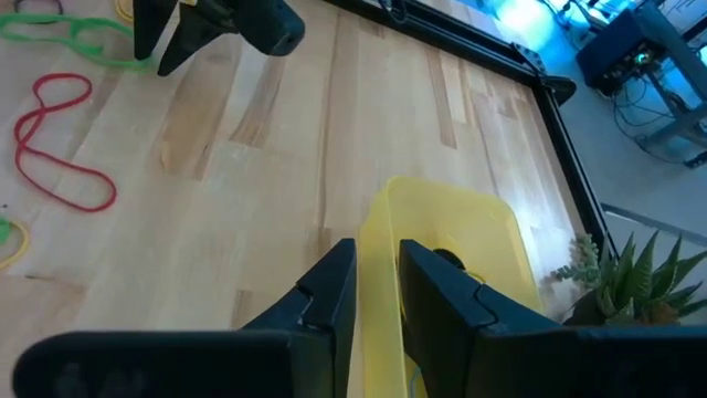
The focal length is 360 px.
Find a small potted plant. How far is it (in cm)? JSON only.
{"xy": [632, 297], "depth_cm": 28.2}
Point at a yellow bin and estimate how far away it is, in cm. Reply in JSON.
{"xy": [457, 220], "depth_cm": 32.9}
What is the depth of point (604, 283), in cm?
30.1
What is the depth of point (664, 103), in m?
2.901
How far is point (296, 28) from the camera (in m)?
0.292
